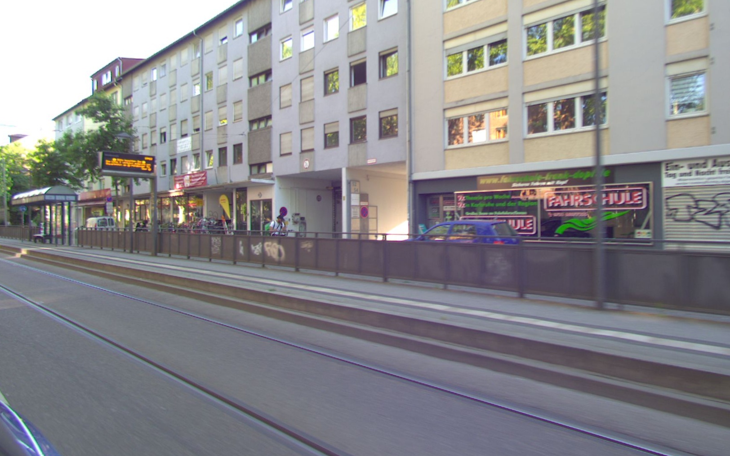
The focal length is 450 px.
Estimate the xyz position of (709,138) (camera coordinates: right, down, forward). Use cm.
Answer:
(975, -247, 1218)

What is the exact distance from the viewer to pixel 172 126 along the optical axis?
37.0 m

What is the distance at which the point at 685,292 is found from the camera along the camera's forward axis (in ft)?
17.8

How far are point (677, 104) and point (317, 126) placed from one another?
54.1ft

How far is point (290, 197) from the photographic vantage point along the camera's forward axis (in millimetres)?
27900

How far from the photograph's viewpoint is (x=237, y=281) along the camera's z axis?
355 inches

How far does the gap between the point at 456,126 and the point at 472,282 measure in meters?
12.2

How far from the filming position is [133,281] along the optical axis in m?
10.9

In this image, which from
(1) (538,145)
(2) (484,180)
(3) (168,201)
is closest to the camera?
(1) (538,145)

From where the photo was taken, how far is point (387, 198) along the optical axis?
25050mm

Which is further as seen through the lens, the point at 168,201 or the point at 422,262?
the point at 168,201

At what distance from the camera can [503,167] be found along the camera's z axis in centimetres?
1646

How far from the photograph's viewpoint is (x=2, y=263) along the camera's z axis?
18095 mm

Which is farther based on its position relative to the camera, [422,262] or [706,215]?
[706,215]

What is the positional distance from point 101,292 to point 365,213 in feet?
48.0

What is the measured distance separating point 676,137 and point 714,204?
2.12 m

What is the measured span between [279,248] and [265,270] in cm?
87

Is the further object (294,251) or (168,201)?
(168,201)

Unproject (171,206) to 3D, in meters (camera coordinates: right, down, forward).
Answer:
(-15.67, -1.74, 37.22)

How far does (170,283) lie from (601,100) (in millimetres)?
8926

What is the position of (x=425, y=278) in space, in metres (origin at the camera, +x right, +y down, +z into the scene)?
(1.12, 0.90, 8.24)

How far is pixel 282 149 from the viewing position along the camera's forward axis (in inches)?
1045

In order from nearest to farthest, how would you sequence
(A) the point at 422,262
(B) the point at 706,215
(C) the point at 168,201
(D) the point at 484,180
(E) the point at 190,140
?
1. (A) the point at 422,262
2. (B) the point at 706,215
3. (D) the point at 484,180
4. (E) the point at 190,140
5. (C) the point at 168,201
